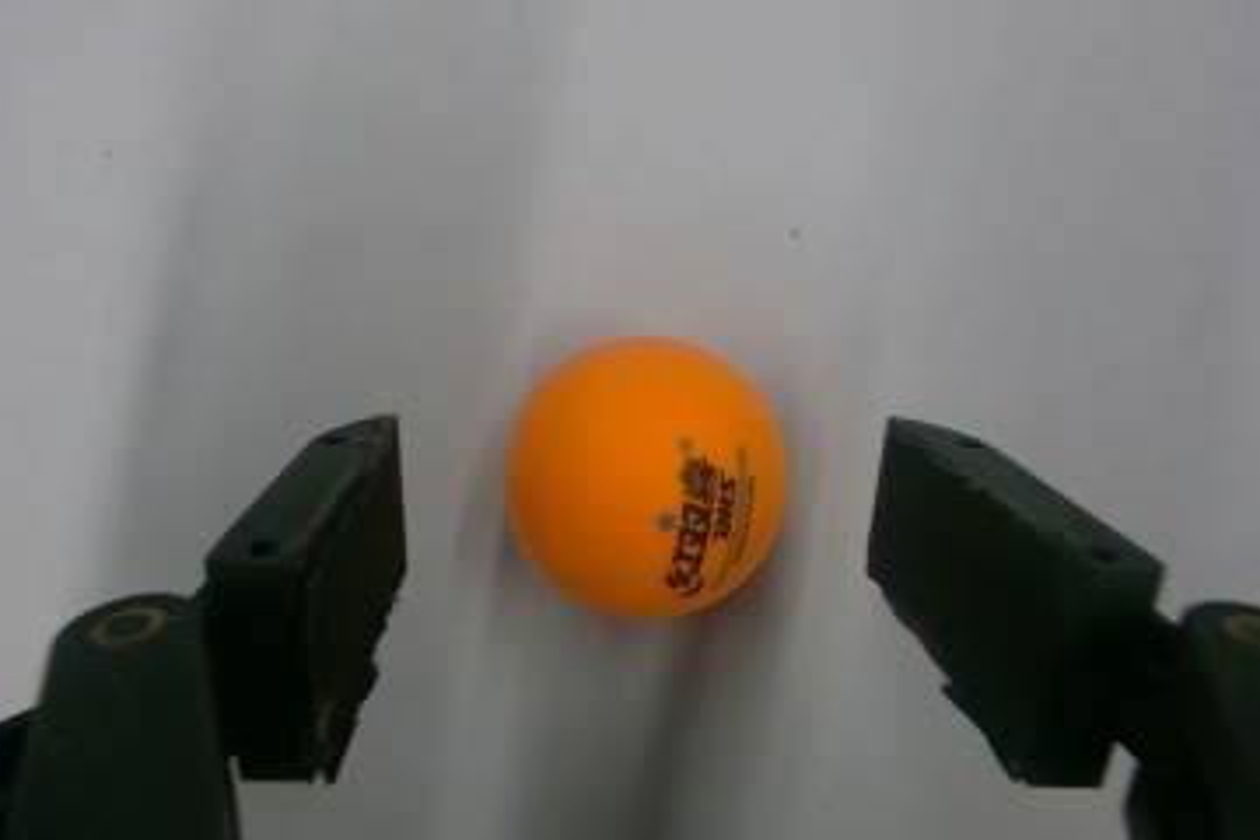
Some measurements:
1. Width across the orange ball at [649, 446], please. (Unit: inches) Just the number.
1.5
